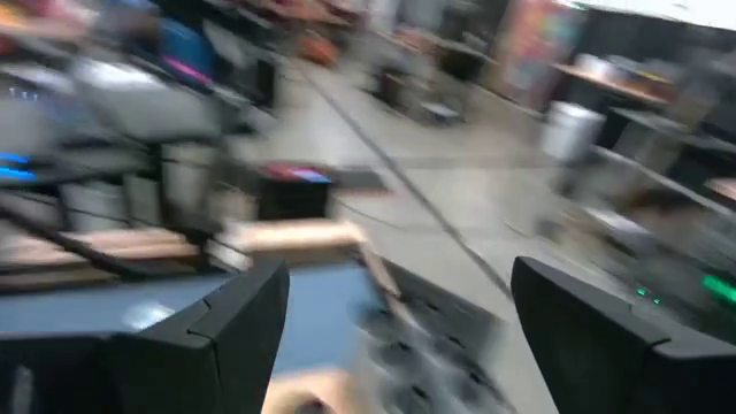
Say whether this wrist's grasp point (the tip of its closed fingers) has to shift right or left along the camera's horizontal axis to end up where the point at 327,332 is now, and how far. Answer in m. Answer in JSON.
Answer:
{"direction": "left", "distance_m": 0.096}

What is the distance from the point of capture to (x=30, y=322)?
24.88 inches

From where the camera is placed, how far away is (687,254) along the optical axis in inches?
98.21

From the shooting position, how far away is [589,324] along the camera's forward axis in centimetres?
7.6

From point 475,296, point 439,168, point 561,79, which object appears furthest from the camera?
point 561,79

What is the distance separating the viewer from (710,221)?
97.41 inches

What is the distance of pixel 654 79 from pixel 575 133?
74.3 centimetres

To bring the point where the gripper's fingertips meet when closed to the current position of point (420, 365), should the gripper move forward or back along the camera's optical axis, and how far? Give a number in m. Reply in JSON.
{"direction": "forward", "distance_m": 0.368}

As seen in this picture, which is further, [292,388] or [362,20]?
[362,20]

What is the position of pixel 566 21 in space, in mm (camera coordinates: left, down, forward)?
(-2154, -2065, 4075)

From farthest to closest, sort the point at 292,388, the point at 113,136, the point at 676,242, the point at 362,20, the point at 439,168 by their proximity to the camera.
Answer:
the point at 362,20, the point at 439,168, the point at 676,242, the point at 113,136, the point at 292,388

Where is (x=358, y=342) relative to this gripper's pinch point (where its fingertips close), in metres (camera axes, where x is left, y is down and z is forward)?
(0.028, 0.170, 0.421)

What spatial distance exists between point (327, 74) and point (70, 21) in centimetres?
377.4

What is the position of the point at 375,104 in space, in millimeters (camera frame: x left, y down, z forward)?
(-63, -1353, 4831)

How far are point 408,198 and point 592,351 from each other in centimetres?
295.2

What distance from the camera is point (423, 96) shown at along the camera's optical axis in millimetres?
4740

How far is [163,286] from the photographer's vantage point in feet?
2.465

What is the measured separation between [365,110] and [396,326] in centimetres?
422.1

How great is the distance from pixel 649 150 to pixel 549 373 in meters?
3.559

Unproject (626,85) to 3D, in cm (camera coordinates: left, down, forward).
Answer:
(-233.6, -112.6, 338.4)

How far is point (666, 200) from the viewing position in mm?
2805

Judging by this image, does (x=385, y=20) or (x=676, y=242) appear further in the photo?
(x=385, y=20)

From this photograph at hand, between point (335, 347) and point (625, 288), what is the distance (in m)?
2.502

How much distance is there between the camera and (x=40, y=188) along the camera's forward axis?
87.1 centimetres

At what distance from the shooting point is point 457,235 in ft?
8.840

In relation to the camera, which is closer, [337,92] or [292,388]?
[292,388]

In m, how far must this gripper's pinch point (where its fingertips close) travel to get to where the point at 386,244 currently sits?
2.339
